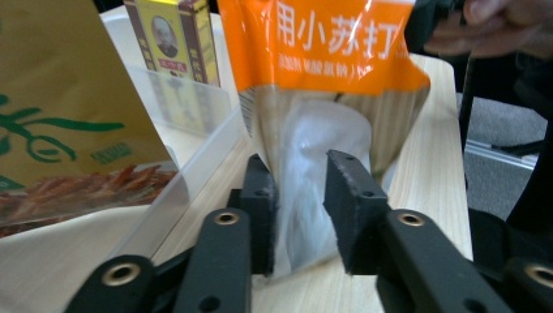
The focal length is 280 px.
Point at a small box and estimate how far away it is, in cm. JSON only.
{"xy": [171, 22], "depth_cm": 20.6}
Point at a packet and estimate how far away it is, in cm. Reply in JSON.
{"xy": [86, 163], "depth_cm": 12.4}
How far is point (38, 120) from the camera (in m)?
0.095
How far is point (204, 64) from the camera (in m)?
0.225
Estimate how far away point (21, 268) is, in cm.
18.3
